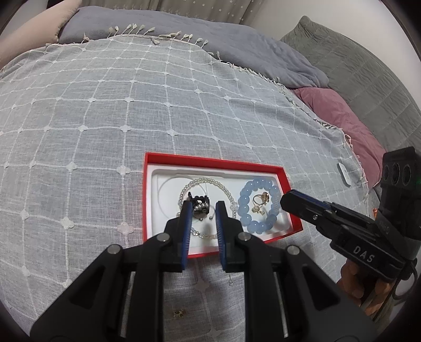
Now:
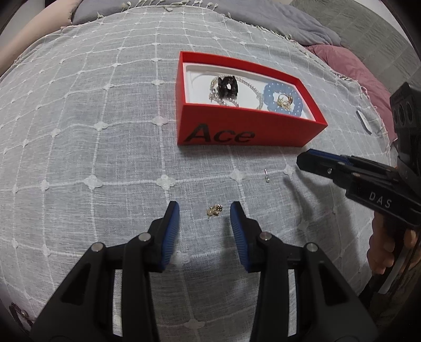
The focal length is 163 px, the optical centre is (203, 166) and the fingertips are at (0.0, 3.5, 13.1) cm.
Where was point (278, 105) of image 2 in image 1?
[253, 212]
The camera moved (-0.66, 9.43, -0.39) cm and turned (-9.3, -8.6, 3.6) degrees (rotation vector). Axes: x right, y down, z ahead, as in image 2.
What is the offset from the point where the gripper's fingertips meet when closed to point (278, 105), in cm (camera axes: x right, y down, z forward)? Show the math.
Same point in image 1: (253, 212)
Lens distortion: too large to triangulate
Estimated depth: about 17.0 cm
Right of the camera: about 9.0 cm
Down from the camera: about -7.2 cm
From the fingertips = (right, down, depth) - fingertips = (9.0, -7.2, 17.0) - (0.0, 3.5, 13.1) = (9.0, -10.7, 3.9) cm
Between the fingers? no
